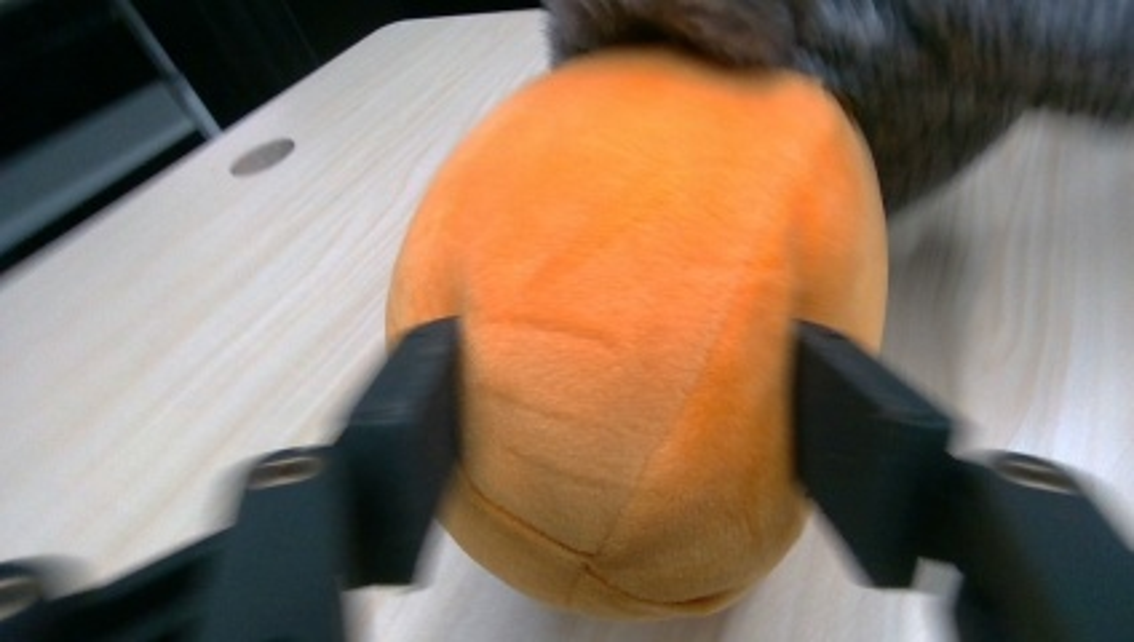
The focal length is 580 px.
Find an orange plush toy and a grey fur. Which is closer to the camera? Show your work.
Orange plush toy: pixel (648, 220), depth ~ 8.5 cm
Grey fur: pixel (934, 68), depth ~ 11.4 cm
Depths: 8.5 < 11.4
Closer: orange plush toy
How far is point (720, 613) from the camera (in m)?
0.150
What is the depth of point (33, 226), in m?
1.567
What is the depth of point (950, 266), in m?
0.213
